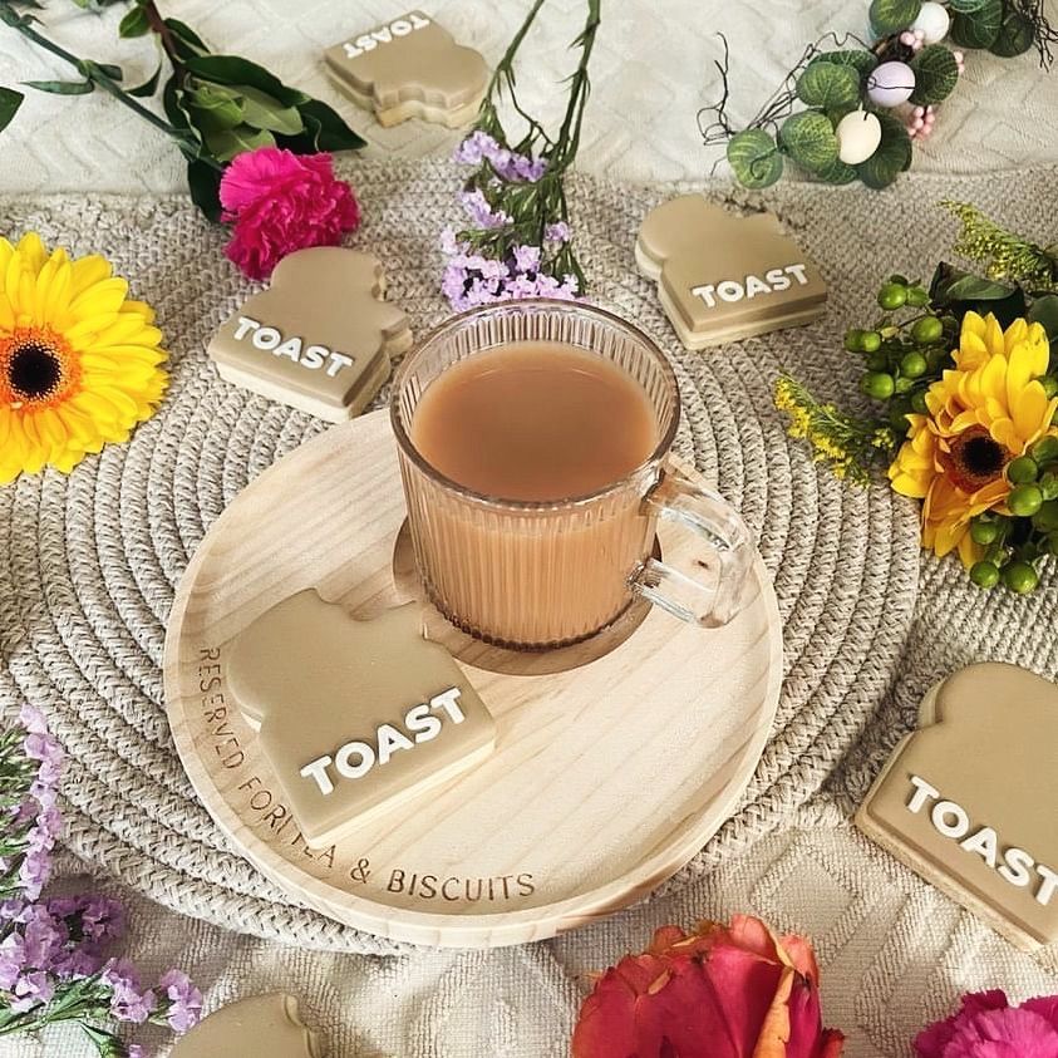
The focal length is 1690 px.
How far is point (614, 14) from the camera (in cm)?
86.8
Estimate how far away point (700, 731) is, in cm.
54.9
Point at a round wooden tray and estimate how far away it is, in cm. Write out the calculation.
Position in the image: (557, 718)
Endpoints: (176, 608), (718, 823)
Apparent size = √((718 - 176)² + (823 - 608)²) = 583 px
Real size ≈ 18.8 cm
Depth = focal length × real size / apparent size = 1690 × 18.8 / 583 = 54.5 cm
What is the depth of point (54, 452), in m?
0.642
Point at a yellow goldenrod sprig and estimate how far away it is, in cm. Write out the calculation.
Position in the image: (835, 432)
Endpoints: (776, 393), (879, 462)
Apparent size = √((879 - 776)² + (462 - 393)²) = 124 px
Real size ≈ 4.7 cm
Depth = focal length × real size / apparent size = 1690 × 4.7 / 124 = 64.1 cm
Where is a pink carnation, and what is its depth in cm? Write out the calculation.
Position in the image: (283, 206)
Endpoints: (226, 222), (350, 188)
Apparent size = √((350 - 226)² + (222 - 188)²) = 129 px
Real size ≈ 5.3 cm
Depth = focal length × real size / apparent size = 1690 × 5.3 / 129 = 69.4 cm
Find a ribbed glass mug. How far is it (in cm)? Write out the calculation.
Position in the image: (571, 534)
Endpoints: (418, 345), (699, 624)
Apparent size = √((699 - 418)² + (624 - 345)²) = 396 px
Real size ≈ 12.8 cm
Depth = focal length × real size / apparent size = 1690 × 12.8 / 396 = 54.6 cm
